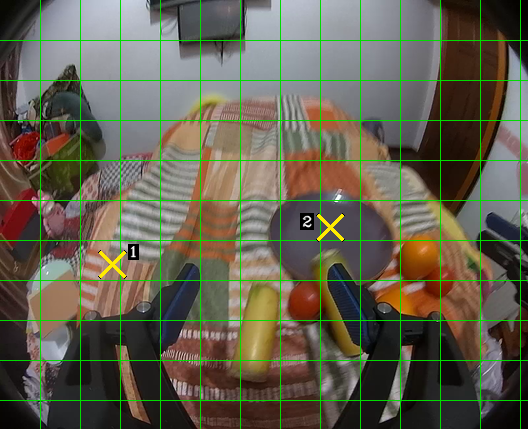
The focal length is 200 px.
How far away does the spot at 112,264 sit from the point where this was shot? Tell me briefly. Close to 241 mm.
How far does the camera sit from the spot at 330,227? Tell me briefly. 308 mm, roughly.
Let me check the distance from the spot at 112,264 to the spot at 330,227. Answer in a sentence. It comes to 349 mm.
